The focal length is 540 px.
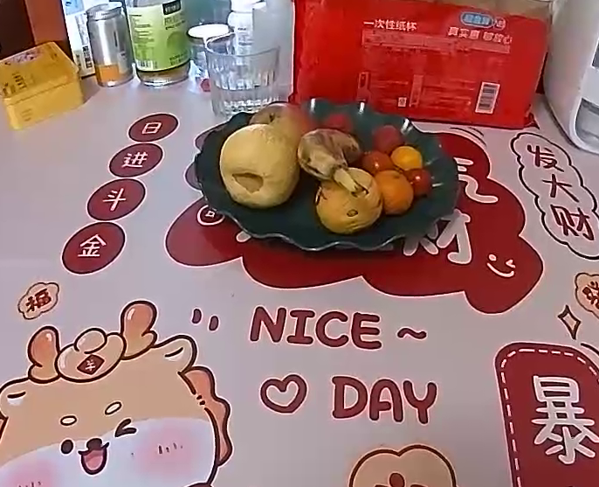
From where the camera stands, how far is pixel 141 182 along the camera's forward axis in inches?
19.91

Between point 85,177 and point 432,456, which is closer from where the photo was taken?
point 432,456

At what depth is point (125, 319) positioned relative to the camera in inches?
14.85

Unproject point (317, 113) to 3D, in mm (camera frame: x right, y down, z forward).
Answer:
(19, -141, 568)

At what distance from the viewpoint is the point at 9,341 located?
36.1 cm

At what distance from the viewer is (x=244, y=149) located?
42.0 centimetres

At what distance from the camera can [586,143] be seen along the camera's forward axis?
1.926 feet

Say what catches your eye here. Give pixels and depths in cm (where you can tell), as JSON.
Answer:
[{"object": "yellow pear", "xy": [258, 169], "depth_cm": 42.2}, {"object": "dark green plate", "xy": [429, 212], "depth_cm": 45.1}, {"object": "cloth", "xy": [289, 387], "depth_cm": 33.8}, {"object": "brown spotted banana", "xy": [328, 153], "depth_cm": 39.1}, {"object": "glass tumbler", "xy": [241, 77]}, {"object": "bottle", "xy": [158, 29], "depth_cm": 61.5}]

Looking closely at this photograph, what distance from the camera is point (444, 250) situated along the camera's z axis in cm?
44.2

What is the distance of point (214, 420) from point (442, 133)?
419mm

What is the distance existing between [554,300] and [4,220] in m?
0.501

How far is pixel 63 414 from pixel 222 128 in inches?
12.56

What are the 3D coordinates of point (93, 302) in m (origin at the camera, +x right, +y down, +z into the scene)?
(-0.157, 0.040, 0.389)

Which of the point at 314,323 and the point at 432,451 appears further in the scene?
the point at 314,323

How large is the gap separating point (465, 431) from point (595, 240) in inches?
10.66

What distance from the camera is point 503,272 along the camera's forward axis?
42.6cm

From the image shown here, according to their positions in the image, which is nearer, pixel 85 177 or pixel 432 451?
pixel 432 451

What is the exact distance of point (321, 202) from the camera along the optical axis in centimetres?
42.2
